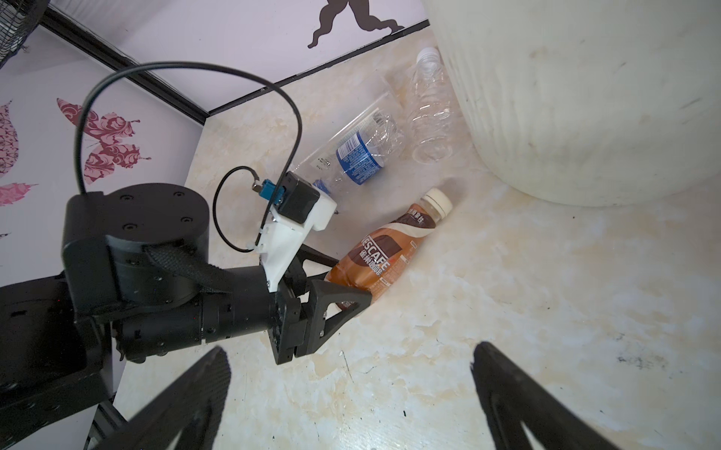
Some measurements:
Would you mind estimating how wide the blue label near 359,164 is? 41 mm
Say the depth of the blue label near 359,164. 333 mm
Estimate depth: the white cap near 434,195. 290 mm
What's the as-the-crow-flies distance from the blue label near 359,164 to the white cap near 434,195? 103 mm
